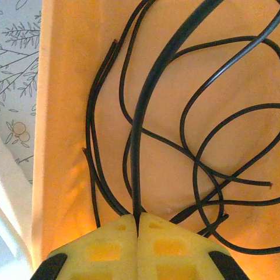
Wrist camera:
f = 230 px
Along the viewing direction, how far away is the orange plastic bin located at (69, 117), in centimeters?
13.2

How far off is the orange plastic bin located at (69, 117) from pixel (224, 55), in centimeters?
11.7

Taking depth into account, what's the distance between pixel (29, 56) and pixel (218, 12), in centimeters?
14.1

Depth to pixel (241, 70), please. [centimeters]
16.5

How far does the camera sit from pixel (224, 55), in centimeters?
16.4

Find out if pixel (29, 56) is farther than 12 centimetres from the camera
yes

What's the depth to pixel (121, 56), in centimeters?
16.3

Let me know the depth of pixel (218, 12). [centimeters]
16.0

